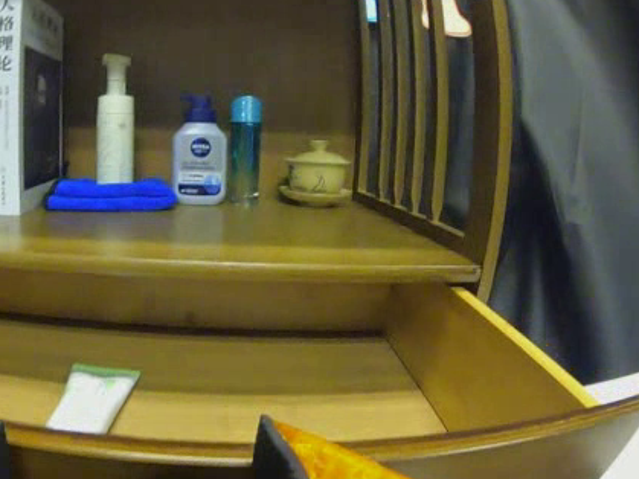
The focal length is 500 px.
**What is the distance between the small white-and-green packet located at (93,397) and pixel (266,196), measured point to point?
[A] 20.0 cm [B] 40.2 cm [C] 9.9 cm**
[B]

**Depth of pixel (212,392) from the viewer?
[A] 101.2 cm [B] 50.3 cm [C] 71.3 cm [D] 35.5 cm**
[D]

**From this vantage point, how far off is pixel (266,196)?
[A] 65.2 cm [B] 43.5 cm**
[A]

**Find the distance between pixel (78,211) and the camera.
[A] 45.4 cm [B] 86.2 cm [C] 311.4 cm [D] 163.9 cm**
[A]

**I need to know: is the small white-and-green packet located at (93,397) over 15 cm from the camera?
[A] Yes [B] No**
[A]

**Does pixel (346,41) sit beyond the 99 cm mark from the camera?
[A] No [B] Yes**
[A]

